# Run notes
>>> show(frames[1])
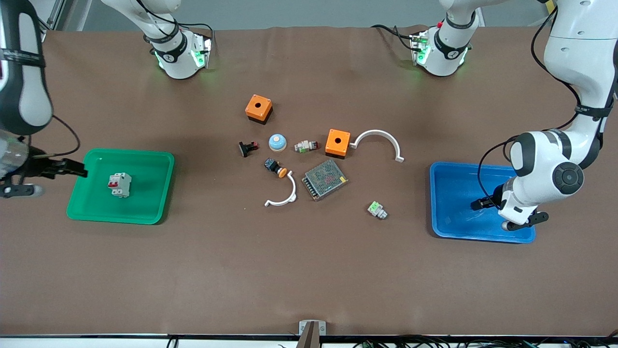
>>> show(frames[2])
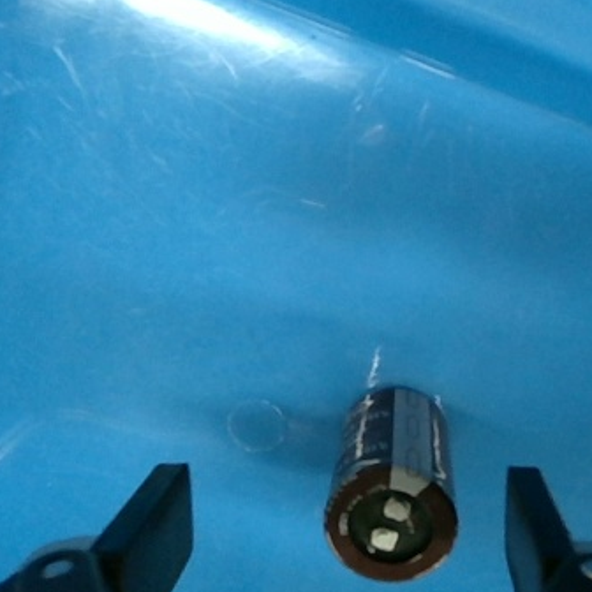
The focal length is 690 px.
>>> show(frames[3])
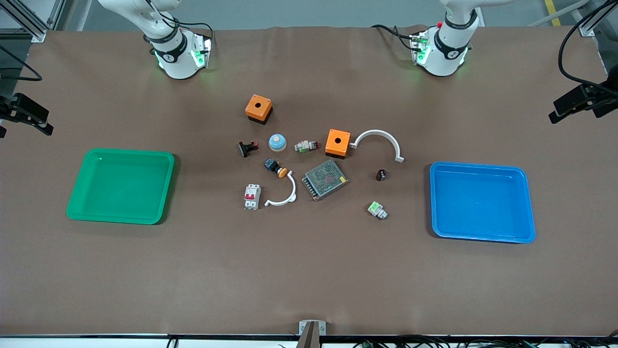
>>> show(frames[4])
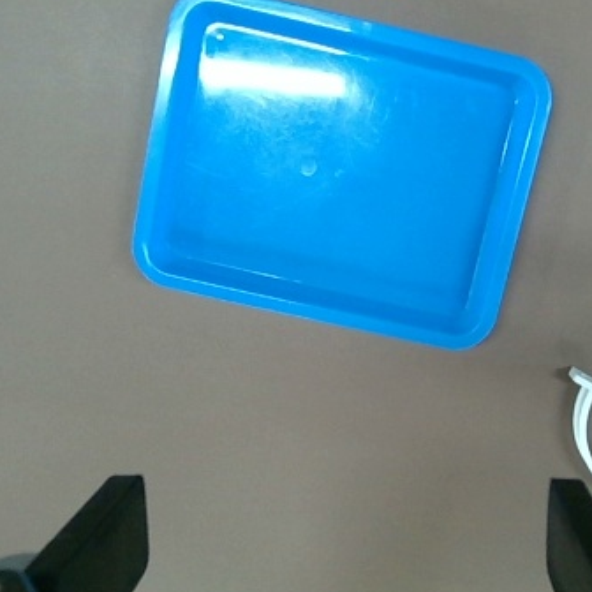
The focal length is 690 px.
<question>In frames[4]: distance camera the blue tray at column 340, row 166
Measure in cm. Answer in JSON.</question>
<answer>{"result_cm": 62.3}</answer>
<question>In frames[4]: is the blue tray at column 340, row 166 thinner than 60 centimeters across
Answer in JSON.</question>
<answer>{"result": true}</answer>
